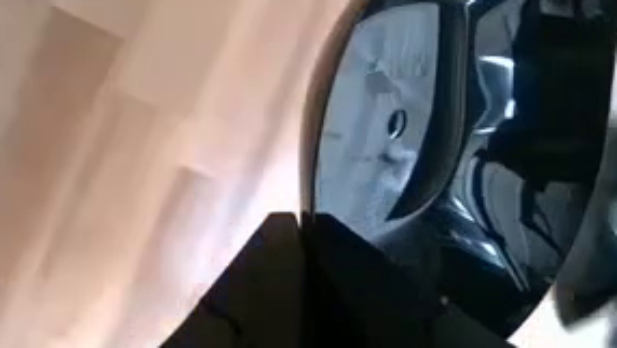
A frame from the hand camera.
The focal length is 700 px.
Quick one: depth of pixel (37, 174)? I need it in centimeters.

28.5 cm.

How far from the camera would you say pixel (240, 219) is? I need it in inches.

14.8 in.

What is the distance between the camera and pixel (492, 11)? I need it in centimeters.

13.4 cm.

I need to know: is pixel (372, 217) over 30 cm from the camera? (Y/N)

N.

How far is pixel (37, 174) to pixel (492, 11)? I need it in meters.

0.214 m.

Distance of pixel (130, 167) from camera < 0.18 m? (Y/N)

N.

